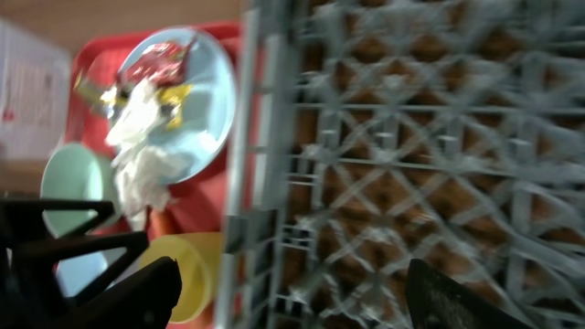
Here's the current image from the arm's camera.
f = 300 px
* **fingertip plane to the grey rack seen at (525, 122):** 158 mm
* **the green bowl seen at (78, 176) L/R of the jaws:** left
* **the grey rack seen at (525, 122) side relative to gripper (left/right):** right
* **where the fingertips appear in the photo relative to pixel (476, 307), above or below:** above
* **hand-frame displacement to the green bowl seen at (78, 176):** 289 mm left / 111 mm down / 281 mm forward
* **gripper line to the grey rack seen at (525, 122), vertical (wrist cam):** 3 mm up
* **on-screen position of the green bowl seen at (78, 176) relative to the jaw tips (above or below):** above
